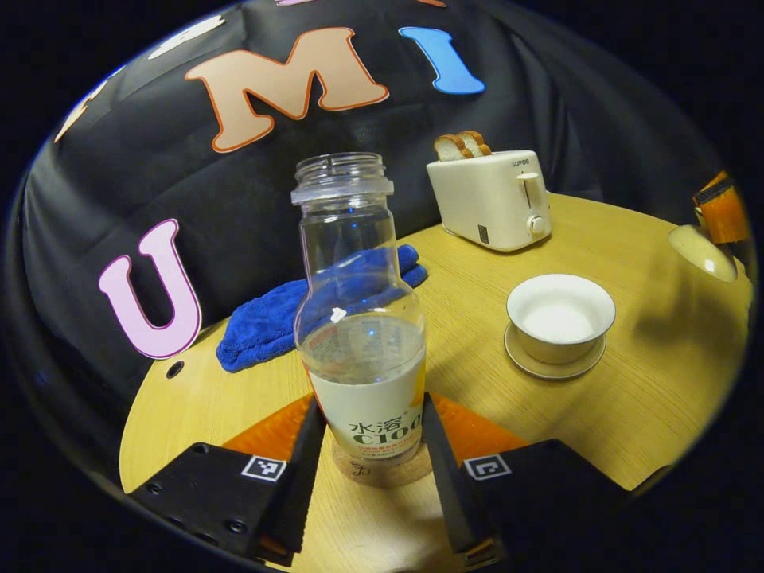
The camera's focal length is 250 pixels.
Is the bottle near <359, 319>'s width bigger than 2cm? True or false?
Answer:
True.
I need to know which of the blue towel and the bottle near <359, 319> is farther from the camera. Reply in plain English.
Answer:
The blue towel.
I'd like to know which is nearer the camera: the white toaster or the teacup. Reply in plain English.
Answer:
That's the teacup.
